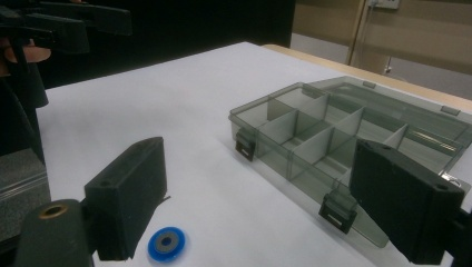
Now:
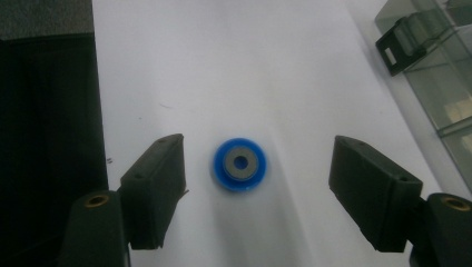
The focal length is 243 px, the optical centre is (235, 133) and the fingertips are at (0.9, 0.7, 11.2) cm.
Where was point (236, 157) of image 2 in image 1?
[165, 237]
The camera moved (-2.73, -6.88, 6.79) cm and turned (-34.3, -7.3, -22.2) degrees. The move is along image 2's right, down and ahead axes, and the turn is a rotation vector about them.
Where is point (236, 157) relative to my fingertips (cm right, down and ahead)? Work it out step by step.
Same point in image 1: (165, 237)
Lens distortion: small
With the camera's turn undone = (165, 237) rotated by (34.3, 7.3, 22.2) degrees = (195, 62)
Parallax in y = 62 - 157 = -95 px
Pixels from centre = 62 - 133 = -71 px
Depth = (focal length × move down - pixels from centre × move ahead) / parallax = (243 × (-6.88) - (-71) × 6.79) / (-95) = (-1671.84 - (-482.09)) / (-95) = -1189.75 / (-95) = 12.5 cm
Right of the camera = (x - centre x) × depth / focal length = (236 - 235) × 12.5 / 243 = 0.1 cm
Down from the camera = (y - centre y) × depth / focal length = (157 - 133) × 12.5 / 243 = 1.2 cm
From the fingertips = (right, down, depth) - fingertips = (0.1, 1.2, 12.5) - (0.9, 0.7, 11.2) = (-0.8, 0.5, 1.3) cm
If I closed now, would that point be between the fingertips? maybe
